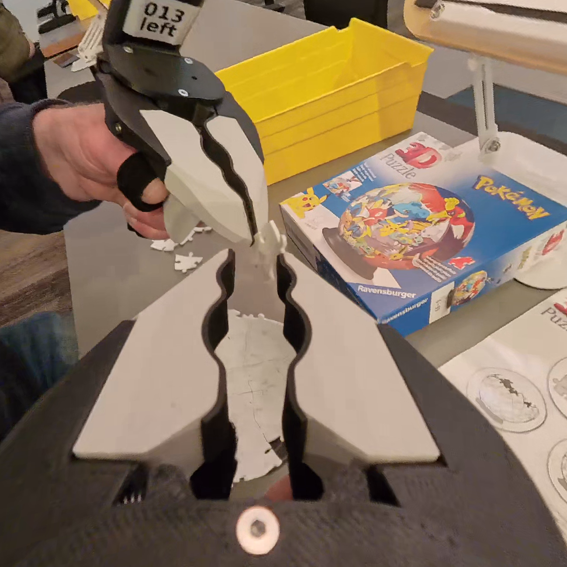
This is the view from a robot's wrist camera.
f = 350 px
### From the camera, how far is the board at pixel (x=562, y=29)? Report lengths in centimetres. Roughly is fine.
25 centimetres.

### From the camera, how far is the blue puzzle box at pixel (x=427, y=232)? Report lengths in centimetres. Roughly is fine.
33 centimetres.

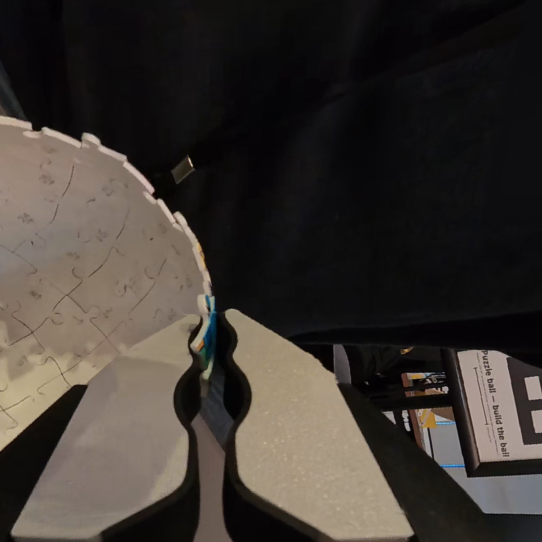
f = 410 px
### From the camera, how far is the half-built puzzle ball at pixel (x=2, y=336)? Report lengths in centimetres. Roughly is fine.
17 centimetres.

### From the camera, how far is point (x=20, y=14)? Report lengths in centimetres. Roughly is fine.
29 centimetres.

